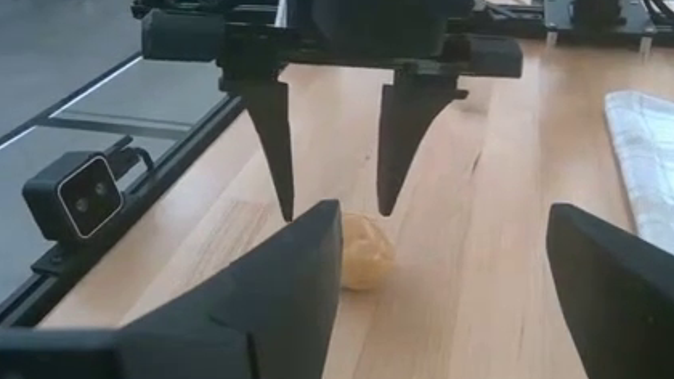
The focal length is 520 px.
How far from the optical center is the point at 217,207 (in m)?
0.40

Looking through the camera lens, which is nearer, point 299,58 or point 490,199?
point 299,58

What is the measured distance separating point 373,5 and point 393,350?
0.604 feet

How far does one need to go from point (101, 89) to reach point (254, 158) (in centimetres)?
242.8

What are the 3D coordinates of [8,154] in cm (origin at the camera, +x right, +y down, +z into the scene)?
(-125.5, -13.9, 213.7)

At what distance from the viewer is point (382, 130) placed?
0.28 metres

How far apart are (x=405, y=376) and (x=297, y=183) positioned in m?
0.18

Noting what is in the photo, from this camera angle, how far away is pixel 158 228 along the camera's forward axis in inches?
15.30

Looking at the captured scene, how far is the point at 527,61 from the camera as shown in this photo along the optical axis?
0.56 metres

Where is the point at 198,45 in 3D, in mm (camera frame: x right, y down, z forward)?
(-60, -63, 230)

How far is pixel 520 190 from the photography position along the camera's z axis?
37.9 cm

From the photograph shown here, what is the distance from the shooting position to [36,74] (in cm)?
275.8

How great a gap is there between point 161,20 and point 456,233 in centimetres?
22.6

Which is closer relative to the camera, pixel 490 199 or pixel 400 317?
pixel 400 317

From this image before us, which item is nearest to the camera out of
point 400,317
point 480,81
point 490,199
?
point 400,317

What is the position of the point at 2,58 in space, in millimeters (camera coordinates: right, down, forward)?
(-1814, -721, 2984)

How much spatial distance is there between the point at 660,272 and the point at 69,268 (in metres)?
0.35

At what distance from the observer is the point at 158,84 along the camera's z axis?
2.60m

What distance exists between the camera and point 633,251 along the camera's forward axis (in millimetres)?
79

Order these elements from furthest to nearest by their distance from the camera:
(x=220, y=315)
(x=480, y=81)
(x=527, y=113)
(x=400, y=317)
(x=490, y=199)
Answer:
(x=480, y=81)
(x=527, y=113)
(x=490, y=199)
(x=400, y=317)
(x=220, y=315)

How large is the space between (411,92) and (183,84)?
97.71 inches

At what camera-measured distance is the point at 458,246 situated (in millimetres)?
343

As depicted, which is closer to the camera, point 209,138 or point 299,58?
point 299,58
